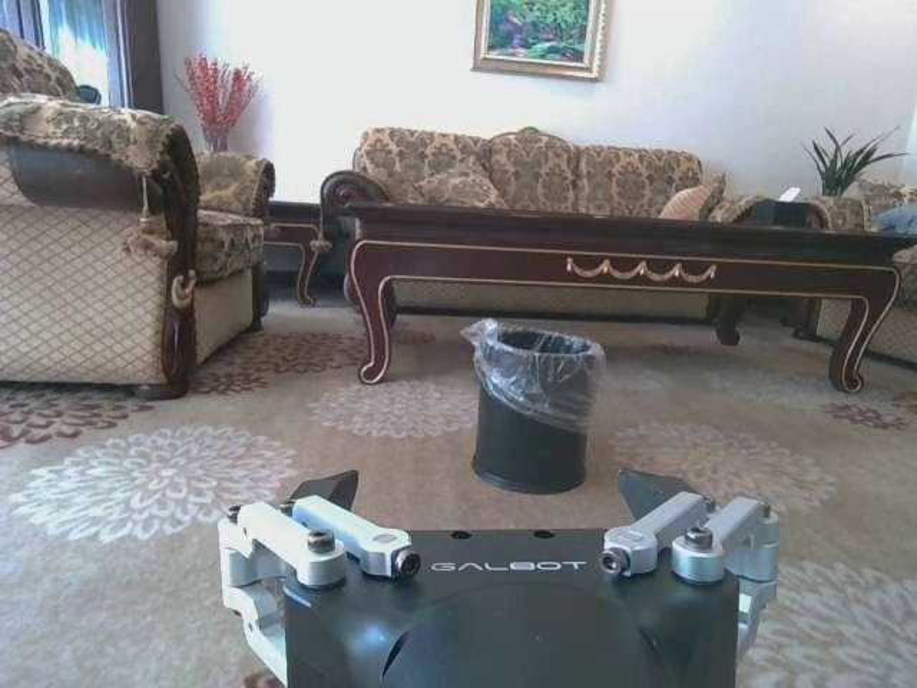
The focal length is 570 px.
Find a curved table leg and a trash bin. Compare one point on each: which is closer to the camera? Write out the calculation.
Curved table leg: pixel (867, 311), depth ≈ 176.0 cm
Trash bin: pixel (539, 376), depth ≈ 97.7 cm
Comparison: 97.7 < 176.0
Closer to the camera: trash bin
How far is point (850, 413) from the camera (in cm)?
161.2
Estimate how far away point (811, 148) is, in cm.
372.4
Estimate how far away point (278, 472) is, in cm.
105.8
